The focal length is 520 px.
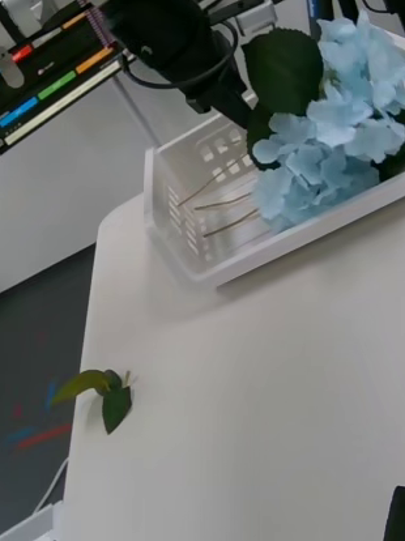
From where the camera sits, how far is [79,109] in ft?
7.527

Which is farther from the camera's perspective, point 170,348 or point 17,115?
point 17,115

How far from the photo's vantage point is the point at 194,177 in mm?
805

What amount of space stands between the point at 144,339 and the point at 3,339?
2.102 metres

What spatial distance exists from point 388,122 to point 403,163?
0.238 ft

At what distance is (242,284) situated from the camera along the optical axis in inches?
24.73

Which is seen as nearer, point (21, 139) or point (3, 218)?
point (21, 139)

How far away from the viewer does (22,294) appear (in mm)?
2777

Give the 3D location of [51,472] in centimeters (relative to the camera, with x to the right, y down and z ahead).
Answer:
(-49.6, 66.3, 166.9)

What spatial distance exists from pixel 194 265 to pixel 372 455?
31.0 centimetres

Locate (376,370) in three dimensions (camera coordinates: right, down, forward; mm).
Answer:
(146, 84, 450)

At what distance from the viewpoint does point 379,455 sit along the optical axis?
395 millimetres

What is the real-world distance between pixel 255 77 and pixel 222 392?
13.02 inches

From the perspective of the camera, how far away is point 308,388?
1.542 ft

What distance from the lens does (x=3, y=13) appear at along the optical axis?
1.491 feet

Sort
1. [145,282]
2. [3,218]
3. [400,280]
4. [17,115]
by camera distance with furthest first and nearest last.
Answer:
[3,218] → [17,115] → [145,282] → [400,280]

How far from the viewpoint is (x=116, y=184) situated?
2546 millimetres

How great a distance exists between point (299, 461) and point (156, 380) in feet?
0.669

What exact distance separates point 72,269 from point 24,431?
1008 mm

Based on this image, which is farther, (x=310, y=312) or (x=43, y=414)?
(x=43, y=414)

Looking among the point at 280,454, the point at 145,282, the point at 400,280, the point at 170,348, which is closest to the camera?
the point at 280,454

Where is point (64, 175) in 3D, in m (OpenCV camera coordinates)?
(-0.683, -0.470, 2.485)

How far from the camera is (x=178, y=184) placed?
0.801 meters
